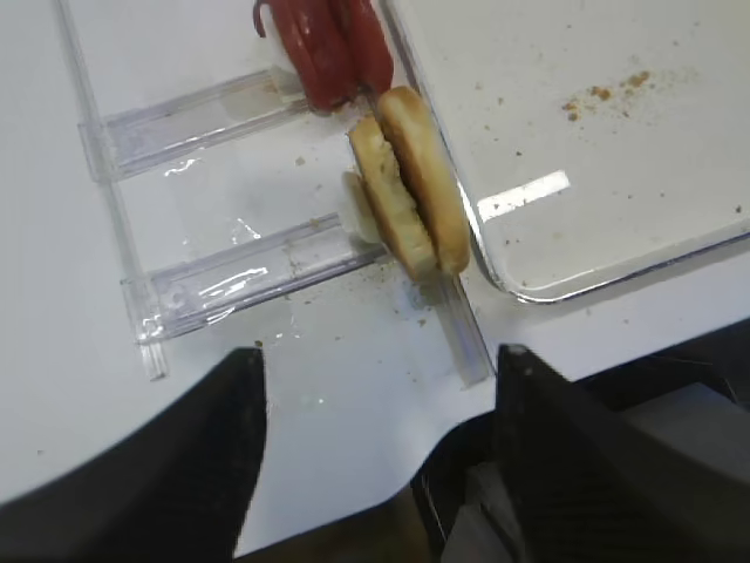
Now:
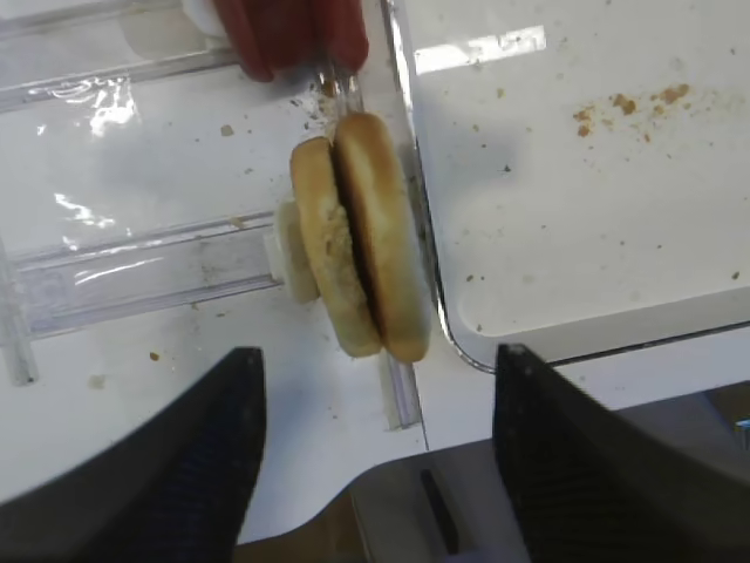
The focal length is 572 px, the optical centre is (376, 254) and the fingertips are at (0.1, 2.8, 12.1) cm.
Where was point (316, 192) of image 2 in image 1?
[368, 135]
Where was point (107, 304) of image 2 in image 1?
[219, 303]
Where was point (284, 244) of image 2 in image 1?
[351, 199]
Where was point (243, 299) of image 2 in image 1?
[324, 287]
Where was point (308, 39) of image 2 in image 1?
[352, 80]
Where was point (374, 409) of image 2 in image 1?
[446, 369]
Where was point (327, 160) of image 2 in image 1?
[374, 121]
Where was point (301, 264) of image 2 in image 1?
[366, 212]
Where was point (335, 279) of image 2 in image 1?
[390, 190]
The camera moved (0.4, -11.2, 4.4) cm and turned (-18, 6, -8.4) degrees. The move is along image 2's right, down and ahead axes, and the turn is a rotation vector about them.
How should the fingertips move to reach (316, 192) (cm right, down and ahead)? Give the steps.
Same point in image 1: (368, 135)
Lens distortion: small
Corrected for the turn = (368, 135) rotated by (18, -6, 8.4) degrees = (337, -78)
Parallax in y = -78 - 192 = -270 px
Pixels from centre = -78 - 254 = -332 px
Depth = (focal length · move down - pixels from centre · move ahead) / parallax = (572 · (-11.2) - (-332) · 4.4) / (-270) = (-6406.4 - (-1460.8)) / (-270) = -4945.6 / (-270) = 18.3 cm
Right of the camera = (x - centre x) · depth / focal length = (316 - 376) · 18.3 / 572 = -1.9 cm
Down from the camera = (y - centre y) · depth / focal length = (192 - 254) · 18.3 / 572 = -2.0 cm
From the fingertips = (right, down, depth) - fingertips = (-1.9, -2.0, 18.3) - (0.1, 2.8, 12.1) = (-2.0, -4.8, 6.2) cm
If I closed now, would that point be between the fingertips? no
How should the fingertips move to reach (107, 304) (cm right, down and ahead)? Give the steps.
Same point in image 1: (219, 303)
Lens distortion: small
Corrected for the turn = (219, 303) rotated by (18, -6, 8.4) degrees = (154, 90)
Parallax in y = 90 - 304 = -214 px
Pixels from centre = 90 - 254 = -164 px
Depth = (focal length · move down - pixels from centre · move ahead) / parallax = (572 · (-11.2) - (-164) · 4.4) / (-214) = (-6406.4 - (-721.6)) / (-214) = -5684.8 / (-214) = 26.6 cm
Right of the camera = (x - centre x) · depth / focal length = (107 - 376) · 26.6 / 572 = -12.5 cm
Down from the camera = (y - centre y) · depth / focal length = (304 - 254) · 26.6 / 572 = 2.3 cm
From the fingertips = (right, down, depth) - fingertips = (-12.5, 2.3, 26.6) - (0.1, 2.8, 12.1) = (-12.6, -0.5, 14.5) cm
If I closed now, would that point be between the fingertips? no
